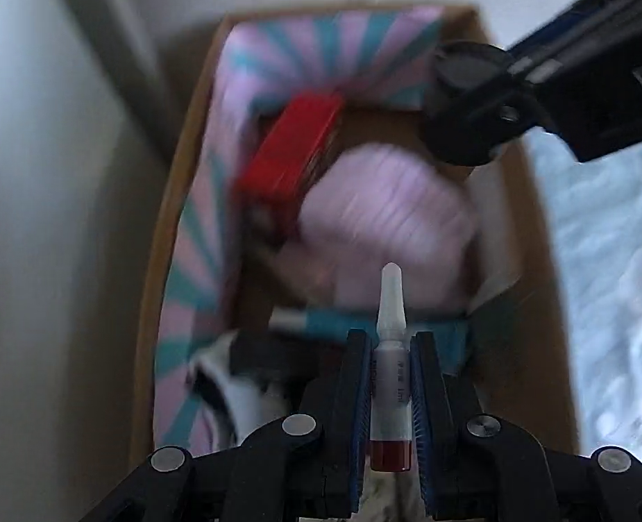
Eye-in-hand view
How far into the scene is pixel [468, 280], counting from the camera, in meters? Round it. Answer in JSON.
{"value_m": 0.24}
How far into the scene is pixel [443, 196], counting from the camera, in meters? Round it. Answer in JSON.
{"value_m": 0.24}
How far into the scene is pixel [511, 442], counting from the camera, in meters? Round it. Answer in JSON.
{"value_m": 0.06}
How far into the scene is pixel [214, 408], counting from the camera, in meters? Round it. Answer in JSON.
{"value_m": 0.19}
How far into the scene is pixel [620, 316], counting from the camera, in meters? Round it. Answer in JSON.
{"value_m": 0.25}
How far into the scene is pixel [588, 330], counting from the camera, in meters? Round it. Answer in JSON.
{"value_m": 0.25}
